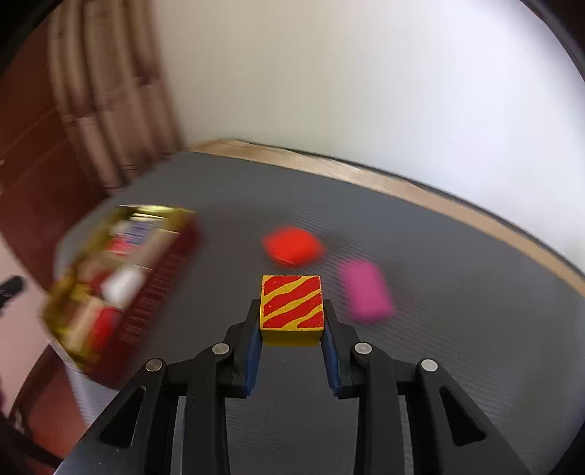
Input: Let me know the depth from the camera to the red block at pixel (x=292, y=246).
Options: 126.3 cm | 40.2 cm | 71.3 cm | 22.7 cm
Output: 22.7 cm
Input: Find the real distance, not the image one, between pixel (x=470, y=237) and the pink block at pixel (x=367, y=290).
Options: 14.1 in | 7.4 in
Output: 7.4 in
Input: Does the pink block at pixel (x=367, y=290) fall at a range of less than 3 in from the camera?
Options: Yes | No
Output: No
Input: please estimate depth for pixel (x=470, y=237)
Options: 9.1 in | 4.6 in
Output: 9.1 in
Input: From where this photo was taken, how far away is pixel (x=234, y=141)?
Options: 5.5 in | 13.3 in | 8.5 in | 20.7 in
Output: 20.7 in
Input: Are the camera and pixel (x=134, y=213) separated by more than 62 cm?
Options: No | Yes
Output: No
